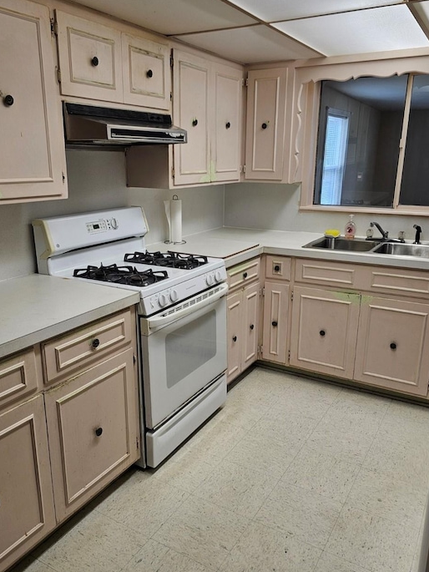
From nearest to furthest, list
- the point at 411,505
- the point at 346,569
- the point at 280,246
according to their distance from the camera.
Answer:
the point at 346,569
the point at 411,505
the point at 280,246

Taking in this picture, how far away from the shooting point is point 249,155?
3.48 meters

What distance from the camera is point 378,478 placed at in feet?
7.66

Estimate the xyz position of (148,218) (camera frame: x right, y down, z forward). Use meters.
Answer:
(-0.44, -0.44, 3.07)

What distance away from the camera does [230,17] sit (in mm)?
2263

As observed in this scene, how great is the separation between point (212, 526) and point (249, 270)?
162 cm

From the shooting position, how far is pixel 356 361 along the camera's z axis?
311 cm

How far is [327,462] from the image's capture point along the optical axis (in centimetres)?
245

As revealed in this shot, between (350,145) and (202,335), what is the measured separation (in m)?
2.01

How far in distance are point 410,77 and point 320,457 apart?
252cm

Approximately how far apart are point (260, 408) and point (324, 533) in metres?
1.02

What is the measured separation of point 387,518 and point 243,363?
138cm

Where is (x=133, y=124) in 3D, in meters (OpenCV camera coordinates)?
(-0.40, -0.78, 2.28)

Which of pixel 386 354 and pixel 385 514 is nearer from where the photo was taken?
pixel 385 514

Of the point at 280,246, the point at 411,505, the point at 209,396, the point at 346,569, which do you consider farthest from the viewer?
the point at 280,246

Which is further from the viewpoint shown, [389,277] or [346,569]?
[389,277]

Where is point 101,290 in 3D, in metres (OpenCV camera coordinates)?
(-0.51, 0.02, 2.09)

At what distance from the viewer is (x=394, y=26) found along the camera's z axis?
8.07 ft

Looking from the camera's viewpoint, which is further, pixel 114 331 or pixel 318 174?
pixel 318 174

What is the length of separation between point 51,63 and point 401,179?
8.07 feet

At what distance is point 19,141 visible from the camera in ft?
6.01

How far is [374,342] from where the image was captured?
304 cm

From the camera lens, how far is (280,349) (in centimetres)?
337
